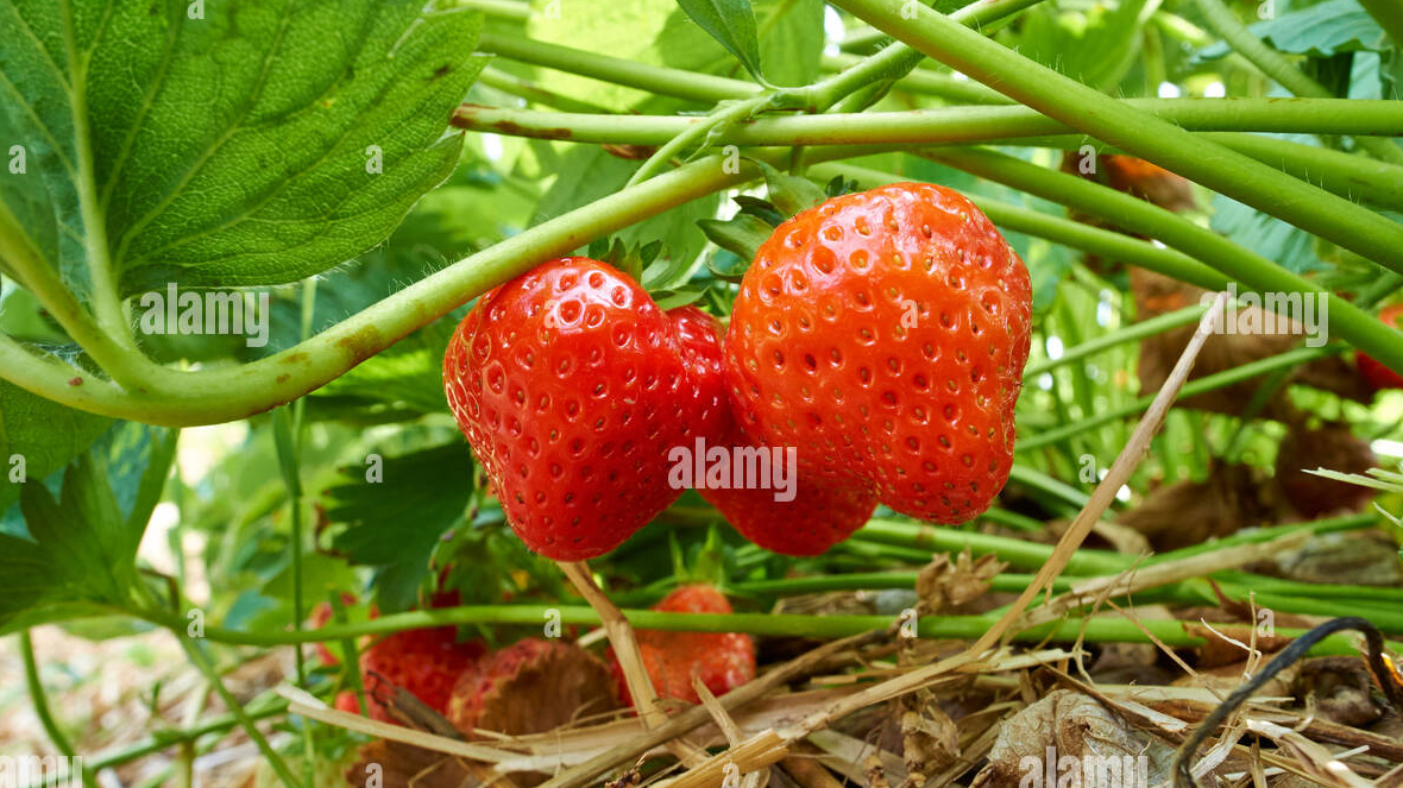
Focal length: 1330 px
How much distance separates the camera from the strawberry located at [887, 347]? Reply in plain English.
Somewhere near 148 millimetres.
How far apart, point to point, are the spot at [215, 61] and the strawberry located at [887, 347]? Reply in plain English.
Somewhere around 78 millimetres.
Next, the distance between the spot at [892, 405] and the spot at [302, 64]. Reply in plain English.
Best guess: 73 millimetres.
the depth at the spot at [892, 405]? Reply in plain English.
Roughly 150 millimetres.
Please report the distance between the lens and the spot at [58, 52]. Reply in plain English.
The depth is 136 millimetres.
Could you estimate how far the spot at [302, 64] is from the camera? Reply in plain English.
140 millimetres, roughly.
